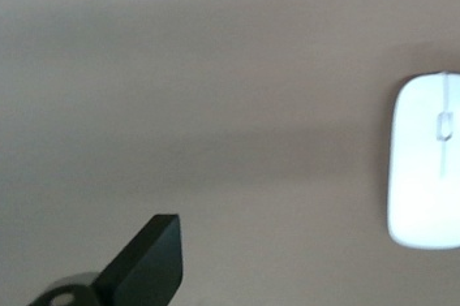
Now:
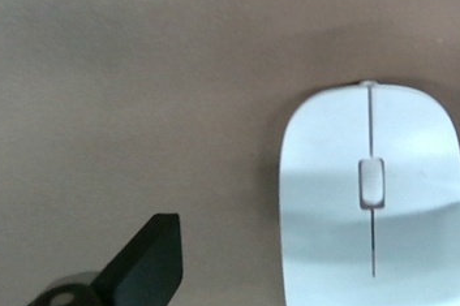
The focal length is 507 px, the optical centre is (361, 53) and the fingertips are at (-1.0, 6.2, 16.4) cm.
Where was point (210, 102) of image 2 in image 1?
[355, 77]
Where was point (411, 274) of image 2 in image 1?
out of view
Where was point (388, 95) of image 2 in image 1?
[456, 79]
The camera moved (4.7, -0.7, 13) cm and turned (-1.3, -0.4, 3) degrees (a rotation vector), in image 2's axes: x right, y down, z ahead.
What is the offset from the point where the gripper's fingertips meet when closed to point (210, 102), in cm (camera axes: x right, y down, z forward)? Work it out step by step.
Match in image 1: (355, 77)
Lens distortion: small
With the camera's turn undone = (355, 77) rotated by (1.3, 0.4, -3) degrees = (360, 66)
Parallax in x = 360 - 210 = 150 px
Pixels from centre = 360 - 361 = -1 px
Depth = (focal length * move right - pixels from centre * move ahead) / parallax = (507 * 4.7 - (-1) * 13) / 150 = (2382.9 - (-13)) / 150 = 2395.9 / 150 = 16.0 cm
Right of the camera = (x - centre x) * depth / focal length = (210 - 361) * 16.0 / 507 = -4.8 cm
Down from the camera = (y - centre y) * depth / focal length = (102 - 53) * 16.0 / 507 = 1.5 cm
Offset = (right, down, depth) - fingertips = (-4.8, 1.5, 16.0) - (-1.0, 6.2, 16.4) = (-3.8, -4.7, -0.4) cm
If I closed now, would that point be between the fingertips? no
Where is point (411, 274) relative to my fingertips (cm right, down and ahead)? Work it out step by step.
Match in image 1: out of view, so can't triangulate
Depth by eye ≈ 15.5 cm
Right of the camera = (x - centre x) * depth / focal length = (411 - 361) * 15.5 / 507 = 1.5 cm
Down from the camera = (y - centre y) * depth / focal length = (274 - 53) * 15.5 / 507 = 6.8 cm
Offset = (right, down, depth) - fingertips = (1.5, 6.8, 15.5) - (-1.0, 6.2, 16.4) = (2.5, 0.6, -0.9) cm
If I closed now, would that point be between the fingertips? maybe
